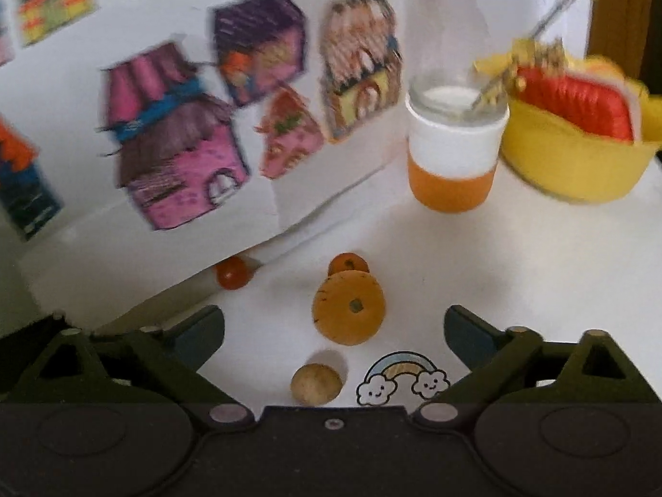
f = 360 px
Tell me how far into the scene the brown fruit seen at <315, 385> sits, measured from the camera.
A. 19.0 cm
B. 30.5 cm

A.

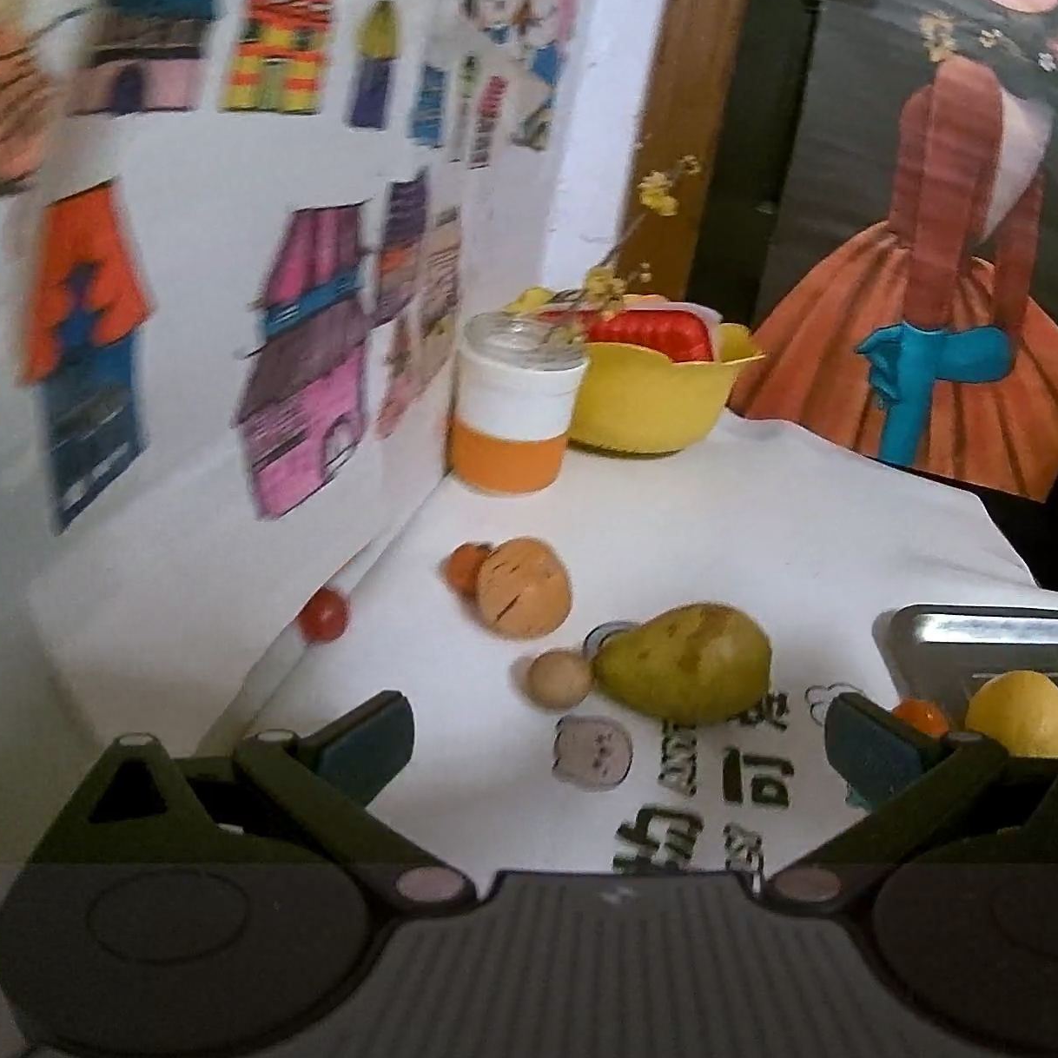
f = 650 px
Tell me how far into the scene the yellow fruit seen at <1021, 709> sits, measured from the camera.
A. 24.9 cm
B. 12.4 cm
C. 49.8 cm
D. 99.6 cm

A.

